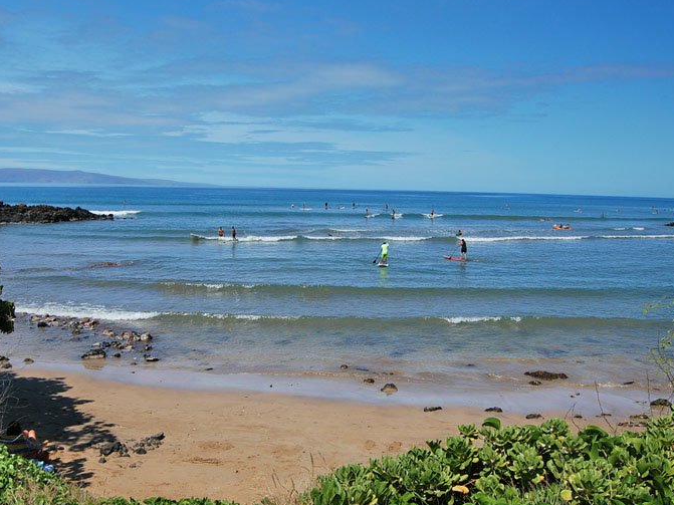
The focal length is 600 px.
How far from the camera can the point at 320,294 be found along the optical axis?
2469 cm

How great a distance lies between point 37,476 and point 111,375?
27.3ft

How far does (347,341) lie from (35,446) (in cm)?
1005

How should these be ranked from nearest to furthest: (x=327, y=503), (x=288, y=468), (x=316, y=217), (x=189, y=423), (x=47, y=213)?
(x=327, y=503) → (x=288, y=468) → (x=189, y=423) → (x=47, y=213) → (x=316, y=217)

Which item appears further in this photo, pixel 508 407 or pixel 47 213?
pixel 47 213

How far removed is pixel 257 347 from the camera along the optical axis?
17059mm

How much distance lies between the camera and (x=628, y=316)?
2161 cm

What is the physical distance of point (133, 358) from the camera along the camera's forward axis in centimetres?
1571

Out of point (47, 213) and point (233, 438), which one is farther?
point (47, 213)

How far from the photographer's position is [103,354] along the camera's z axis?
52.0ft

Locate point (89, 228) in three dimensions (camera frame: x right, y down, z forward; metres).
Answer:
(-22.66, -2.20, 54.47)

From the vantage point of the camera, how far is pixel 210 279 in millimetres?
27674

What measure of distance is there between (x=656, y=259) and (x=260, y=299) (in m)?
28.4

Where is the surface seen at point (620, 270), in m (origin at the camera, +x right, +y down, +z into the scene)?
(15.46, 1.00, 33.72)

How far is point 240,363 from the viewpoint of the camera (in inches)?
611

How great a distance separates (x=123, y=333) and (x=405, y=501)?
15480 mm

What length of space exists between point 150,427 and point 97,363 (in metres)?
5.03

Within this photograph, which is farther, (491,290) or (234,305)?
(491,290)

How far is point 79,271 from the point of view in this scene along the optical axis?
29168mm

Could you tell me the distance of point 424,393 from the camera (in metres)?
13.4

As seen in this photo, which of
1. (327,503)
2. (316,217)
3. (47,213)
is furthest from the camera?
(316,217)

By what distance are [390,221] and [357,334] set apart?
5463 cm

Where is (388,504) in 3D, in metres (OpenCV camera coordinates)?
(0.35, 1.71, 4.11)
